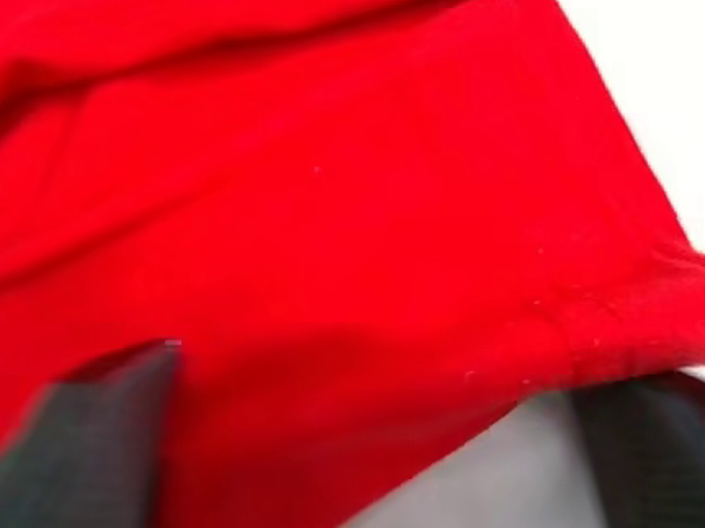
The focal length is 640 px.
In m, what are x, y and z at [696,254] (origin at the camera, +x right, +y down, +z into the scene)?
(0.049, -0.001, 0.091)

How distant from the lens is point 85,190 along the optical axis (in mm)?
107

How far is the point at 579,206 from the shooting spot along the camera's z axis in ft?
0.318

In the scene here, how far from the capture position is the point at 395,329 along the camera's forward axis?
91 mm

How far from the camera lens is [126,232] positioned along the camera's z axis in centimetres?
10.5

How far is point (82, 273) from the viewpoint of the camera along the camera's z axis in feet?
0.343

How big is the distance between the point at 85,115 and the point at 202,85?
2.1cm

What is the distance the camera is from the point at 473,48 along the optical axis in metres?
0.105

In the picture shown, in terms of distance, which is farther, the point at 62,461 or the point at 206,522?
the point at 206,522

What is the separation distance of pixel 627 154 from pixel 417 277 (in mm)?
39

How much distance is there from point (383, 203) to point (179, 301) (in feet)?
0.117

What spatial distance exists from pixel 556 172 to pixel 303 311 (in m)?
0.044

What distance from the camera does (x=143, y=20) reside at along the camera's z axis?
0.108 meters

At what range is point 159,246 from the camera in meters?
0.104

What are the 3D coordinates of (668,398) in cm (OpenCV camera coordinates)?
(3.4, 1.5, 7.0)

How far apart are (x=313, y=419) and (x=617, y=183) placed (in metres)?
0.058

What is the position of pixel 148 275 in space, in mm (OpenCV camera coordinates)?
(-33, 2, 103)

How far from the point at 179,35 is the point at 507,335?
7.3cm

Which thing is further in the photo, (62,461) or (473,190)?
(473,190)

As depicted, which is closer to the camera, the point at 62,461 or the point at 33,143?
the point at 62,461

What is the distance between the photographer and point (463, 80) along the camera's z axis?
0.104 metres
